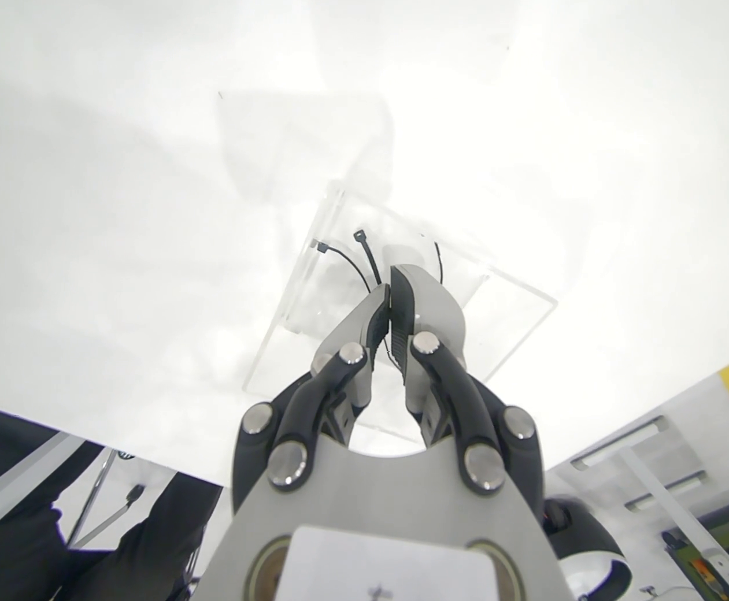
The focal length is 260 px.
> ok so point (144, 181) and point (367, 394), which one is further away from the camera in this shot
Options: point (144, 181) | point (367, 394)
point (144, 181)
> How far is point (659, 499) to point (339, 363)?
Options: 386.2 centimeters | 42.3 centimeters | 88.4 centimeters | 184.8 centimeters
184.8 centimeters
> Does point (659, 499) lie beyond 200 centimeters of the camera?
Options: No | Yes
No
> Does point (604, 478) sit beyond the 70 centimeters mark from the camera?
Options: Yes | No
Yes
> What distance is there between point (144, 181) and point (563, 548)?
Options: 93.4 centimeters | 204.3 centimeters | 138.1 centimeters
204.3 centimeters
